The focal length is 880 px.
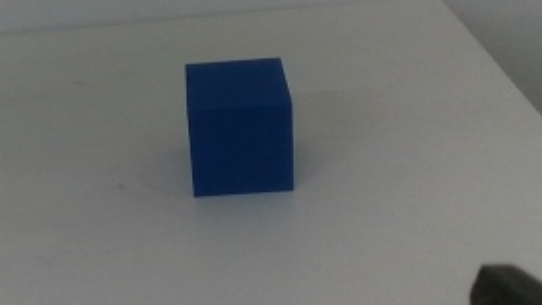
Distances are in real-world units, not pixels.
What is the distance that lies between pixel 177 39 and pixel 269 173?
0.210 meters

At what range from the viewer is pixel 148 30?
25.49 inches

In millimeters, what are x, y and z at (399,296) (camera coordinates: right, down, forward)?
(53, 60, 389)

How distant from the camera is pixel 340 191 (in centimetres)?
45.8

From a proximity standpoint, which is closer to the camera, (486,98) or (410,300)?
(410,300)

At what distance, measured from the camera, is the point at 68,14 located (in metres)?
0.648

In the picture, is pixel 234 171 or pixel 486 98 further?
pixel 486 98

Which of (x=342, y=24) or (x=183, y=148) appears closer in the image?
(x=183, y=148)

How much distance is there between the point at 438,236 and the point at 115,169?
0.171 meters

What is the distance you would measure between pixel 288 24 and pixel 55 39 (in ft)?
0.566

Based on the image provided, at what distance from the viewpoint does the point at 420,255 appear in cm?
41.2

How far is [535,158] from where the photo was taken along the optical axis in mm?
484

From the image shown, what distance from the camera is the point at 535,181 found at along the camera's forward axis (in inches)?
18.23

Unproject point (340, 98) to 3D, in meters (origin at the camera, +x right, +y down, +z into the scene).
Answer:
(0.042, -0.033, 0.546)

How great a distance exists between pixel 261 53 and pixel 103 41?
0.117 meters

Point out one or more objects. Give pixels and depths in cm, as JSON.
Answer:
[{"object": "blue cube", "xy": [237, 129], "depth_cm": 43.4}]

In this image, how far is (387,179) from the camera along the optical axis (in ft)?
1.531

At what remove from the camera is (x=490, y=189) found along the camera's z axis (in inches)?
18.06
